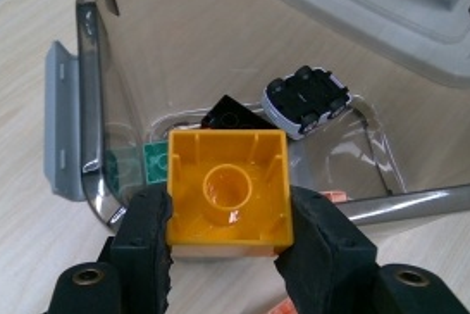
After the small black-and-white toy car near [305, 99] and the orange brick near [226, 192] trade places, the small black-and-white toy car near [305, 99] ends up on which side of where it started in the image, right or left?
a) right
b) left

b

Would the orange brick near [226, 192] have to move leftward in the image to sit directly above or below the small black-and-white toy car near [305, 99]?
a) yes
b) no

b

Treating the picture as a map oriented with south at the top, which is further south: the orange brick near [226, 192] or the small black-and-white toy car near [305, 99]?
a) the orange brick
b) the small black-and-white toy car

b

